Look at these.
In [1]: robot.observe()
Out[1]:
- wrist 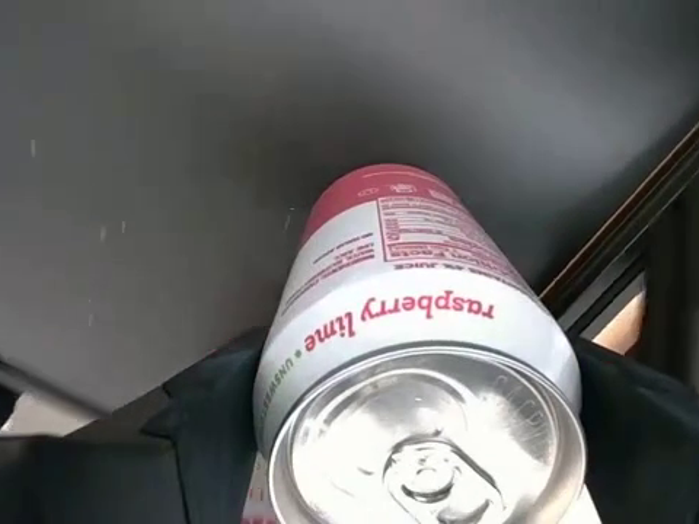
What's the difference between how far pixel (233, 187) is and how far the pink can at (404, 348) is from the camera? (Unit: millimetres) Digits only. 114
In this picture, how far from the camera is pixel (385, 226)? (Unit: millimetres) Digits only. 107
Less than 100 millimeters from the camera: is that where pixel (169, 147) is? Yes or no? No
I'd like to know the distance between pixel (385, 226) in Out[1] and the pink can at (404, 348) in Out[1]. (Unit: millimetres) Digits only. 38
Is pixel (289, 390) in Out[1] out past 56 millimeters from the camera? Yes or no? Yes
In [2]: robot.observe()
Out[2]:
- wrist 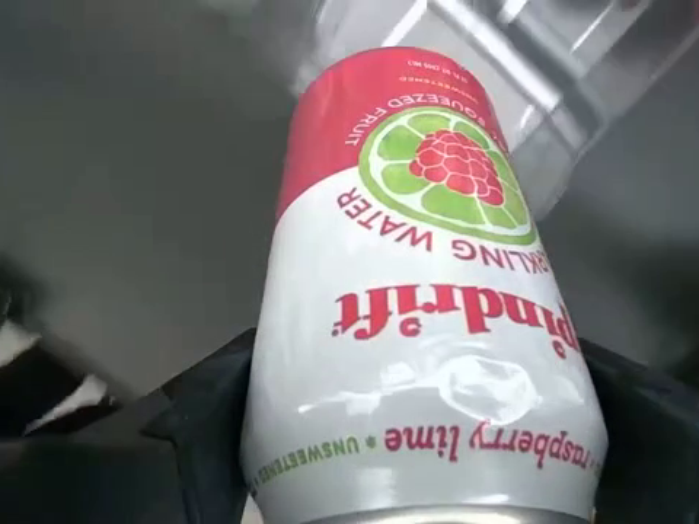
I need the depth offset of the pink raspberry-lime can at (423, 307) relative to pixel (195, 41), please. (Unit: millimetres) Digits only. -232
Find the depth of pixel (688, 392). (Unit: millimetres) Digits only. 72
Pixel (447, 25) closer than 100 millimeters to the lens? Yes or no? No
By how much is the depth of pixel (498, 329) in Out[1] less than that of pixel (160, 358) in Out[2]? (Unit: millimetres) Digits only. 287
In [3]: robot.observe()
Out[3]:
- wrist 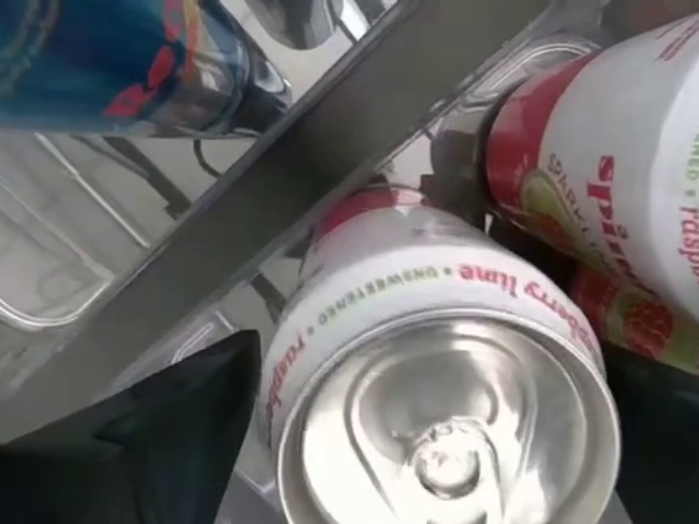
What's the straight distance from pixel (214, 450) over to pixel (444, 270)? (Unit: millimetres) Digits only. 51
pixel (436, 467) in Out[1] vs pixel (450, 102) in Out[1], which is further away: pixel (450, 102) in Out[1]
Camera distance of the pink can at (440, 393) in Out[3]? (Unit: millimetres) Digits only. 77
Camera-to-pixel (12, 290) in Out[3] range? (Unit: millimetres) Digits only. 200
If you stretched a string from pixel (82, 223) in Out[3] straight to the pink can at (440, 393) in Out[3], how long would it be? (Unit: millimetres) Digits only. 174
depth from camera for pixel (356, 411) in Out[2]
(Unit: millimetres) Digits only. 64
